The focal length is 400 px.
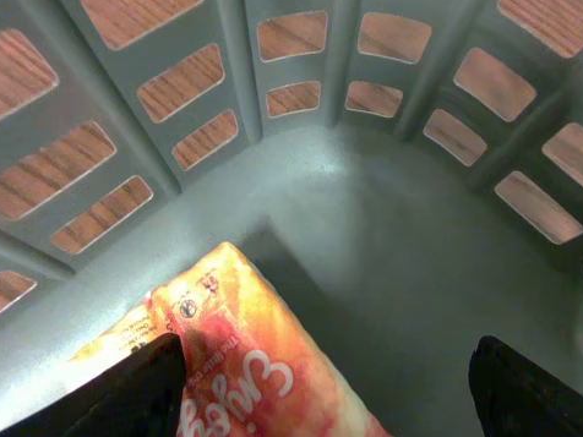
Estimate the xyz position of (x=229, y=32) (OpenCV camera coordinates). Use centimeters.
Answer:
(-1.3, -4.1, 8.9)

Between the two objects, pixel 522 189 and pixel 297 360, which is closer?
pixel 297 360

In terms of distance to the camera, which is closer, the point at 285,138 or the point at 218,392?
the point at 218,392

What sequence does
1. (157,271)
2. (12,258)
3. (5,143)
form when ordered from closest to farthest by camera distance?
(5,143)
(12,258)
(157,271)

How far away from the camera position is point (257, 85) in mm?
108

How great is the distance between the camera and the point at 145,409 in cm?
8.1

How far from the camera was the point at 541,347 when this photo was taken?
0.386 ft

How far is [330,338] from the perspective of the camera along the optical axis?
119mm

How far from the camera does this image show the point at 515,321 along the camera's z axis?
0.396 feet

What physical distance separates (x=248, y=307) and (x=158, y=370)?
22 millimetres

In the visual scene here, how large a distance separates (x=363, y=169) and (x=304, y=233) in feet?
0.10

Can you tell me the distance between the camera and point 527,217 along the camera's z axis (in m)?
0.12

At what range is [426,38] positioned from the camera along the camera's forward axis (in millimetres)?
105

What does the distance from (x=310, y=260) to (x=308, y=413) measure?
0.05 metres

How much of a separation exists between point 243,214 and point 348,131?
0.154 ft

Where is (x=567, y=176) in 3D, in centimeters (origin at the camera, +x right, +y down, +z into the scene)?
(7.4, -1.1, 10.0)

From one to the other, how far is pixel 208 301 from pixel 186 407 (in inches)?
0.93

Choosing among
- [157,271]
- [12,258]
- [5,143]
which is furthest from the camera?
[157,271]

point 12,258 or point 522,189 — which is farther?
point 522,189

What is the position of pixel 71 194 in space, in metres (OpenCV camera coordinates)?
(-0.049, -0.006, 0.093)

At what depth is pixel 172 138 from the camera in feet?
0.34

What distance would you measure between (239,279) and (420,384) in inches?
2.53

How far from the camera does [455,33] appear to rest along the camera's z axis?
9.8 centimetres
